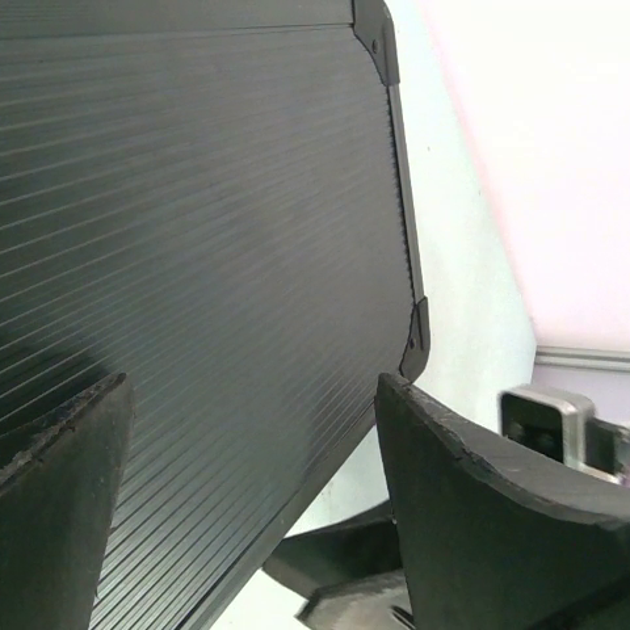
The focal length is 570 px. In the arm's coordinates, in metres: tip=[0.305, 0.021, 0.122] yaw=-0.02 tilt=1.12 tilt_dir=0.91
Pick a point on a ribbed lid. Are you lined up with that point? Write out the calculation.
Ribbed lid: at (89, 198)
Spot straight below the gripper: (181, 373)
Error right in the image ≈ -0.031 m
Error up in the image ≈ 0.047 m
Image right, in the arm's axes = (cos(yaw), sin(yaw)) = (cos(-0.02), sin(-0.02)) = (1.000, -0.020)
Image up, in the arm's axes = (-sin(yaw), cos(yaw)) = (0.020, 1.000)
Move = error right × image right + error up × image up = -0.031 × (1.000, -0.020) + 0.047 × (0.020, 1.000) = (-0.030, 0.048) m
Goal = tip + move = (0.305, 0.021) + (-0.030, 0.048) = (0.275, 0.069) m
Distance to move = √((-0.030)² + 0.048²) = 0.057 m
Lined up (within 0.02 m)? 0.057 ≥ 0.02, so no
